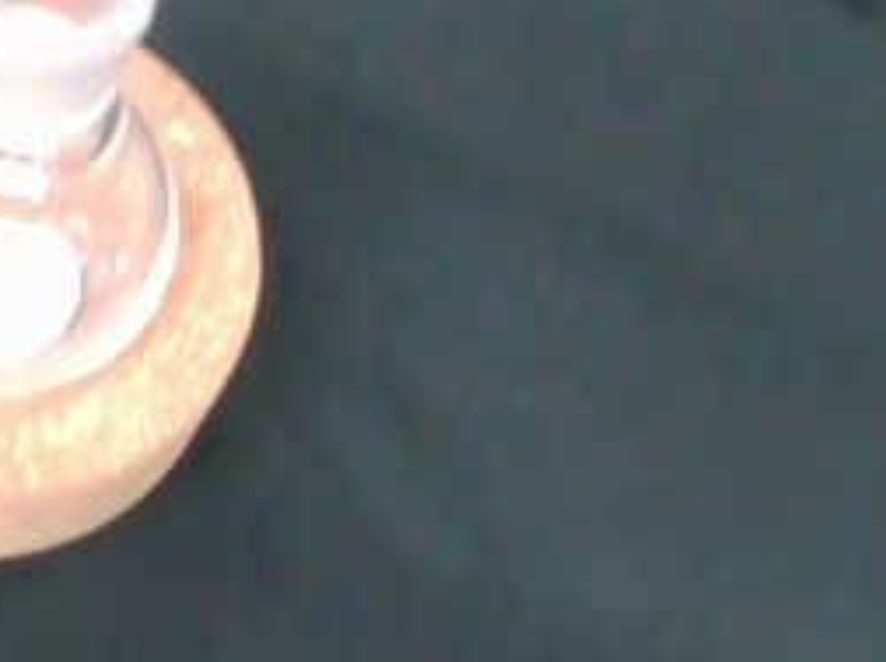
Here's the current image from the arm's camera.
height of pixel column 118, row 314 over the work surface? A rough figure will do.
1 inch
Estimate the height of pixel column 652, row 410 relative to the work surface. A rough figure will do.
0 inches
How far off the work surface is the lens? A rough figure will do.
12 inches
